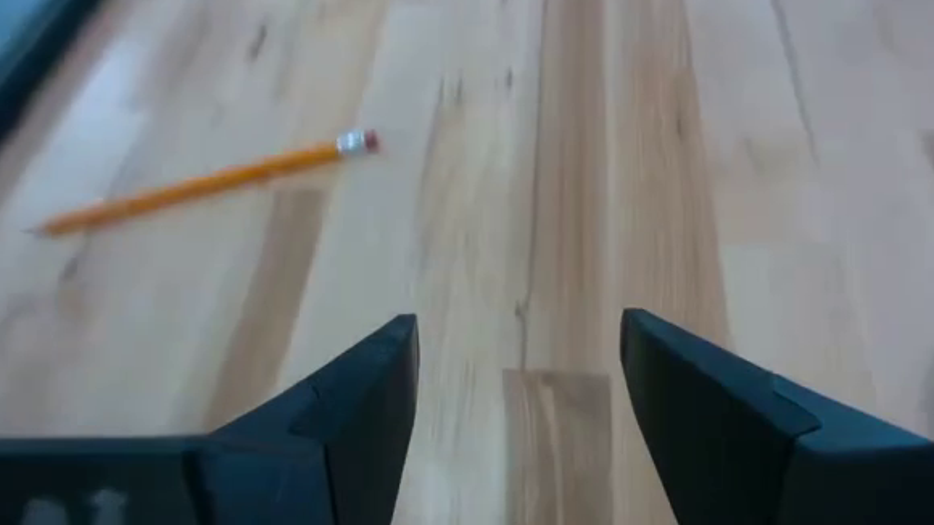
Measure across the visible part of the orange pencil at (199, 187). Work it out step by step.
Physical size ≈ 18.6 cm
Endpoints: (38, 233), (378, 137)
Apparent size = √((378 - 38)² + (233 - 137)²) = 353 px
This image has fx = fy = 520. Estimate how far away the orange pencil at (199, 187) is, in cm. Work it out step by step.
Distance = focal length · physical size / apparent size = 520 · 18.6 / 353 = 27.4 cm
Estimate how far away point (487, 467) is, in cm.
18.2
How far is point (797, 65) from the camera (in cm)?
25.0
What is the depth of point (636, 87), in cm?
25.9
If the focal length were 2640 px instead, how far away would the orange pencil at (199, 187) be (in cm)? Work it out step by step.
Distance = focal length · physical size / apparent size = 2640 · 18.6 / 353 = 139.1 cm
